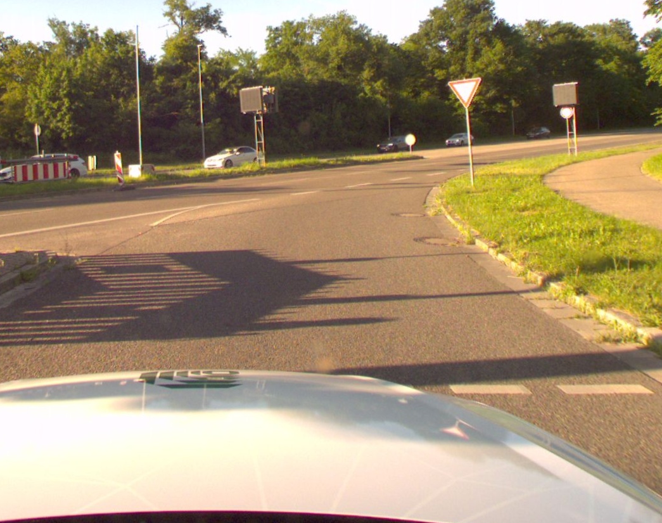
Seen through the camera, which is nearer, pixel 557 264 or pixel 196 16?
pixel 557 264

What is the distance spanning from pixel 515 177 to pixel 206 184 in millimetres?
9863

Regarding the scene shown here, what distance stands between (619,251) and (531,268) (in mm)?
1212

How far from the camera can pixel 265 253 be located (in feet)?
27.5

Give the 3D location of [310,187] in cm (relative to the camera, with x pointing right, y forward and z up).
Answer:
(-72, 1941, 221)

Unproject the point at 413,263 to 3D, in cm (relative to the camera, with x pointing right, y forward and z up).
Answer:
(89, 798, 1)

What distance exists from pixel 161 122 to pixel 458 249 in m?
58.7

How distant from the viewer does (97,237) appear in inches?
372

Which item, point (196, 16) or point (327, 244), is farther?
point (196, 16)

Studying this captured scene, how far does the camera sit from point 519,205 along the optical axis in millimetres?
12660

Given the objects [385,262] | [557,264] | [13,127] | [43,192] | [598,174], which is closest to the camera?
[557,264]

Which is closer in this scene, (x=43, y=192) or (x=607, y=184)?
(x=607, y=184)

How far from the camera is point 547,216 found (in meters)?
11.1

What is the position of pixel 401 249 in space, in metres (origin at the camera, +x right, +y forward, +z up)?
(0.85, 8.93, 0.19)

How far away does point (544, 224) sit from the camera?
32.2ft

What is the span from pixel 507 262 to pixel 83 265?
5.04 m

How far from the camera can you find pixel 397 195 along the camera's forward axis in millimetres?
16805

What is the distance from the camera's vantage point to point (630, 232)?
919cm

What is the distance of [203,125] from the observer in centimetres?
5163

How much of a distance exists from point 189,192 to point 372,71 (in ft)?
189

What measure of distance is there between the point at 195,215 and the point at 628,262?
7507 mm

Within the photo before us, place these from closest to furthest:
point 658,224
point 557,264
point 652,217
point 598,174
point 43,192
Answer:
point 557,264
point 658,224
point 652,217
point 43,192
point 598,174

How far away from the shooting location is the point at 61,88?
1729 inches
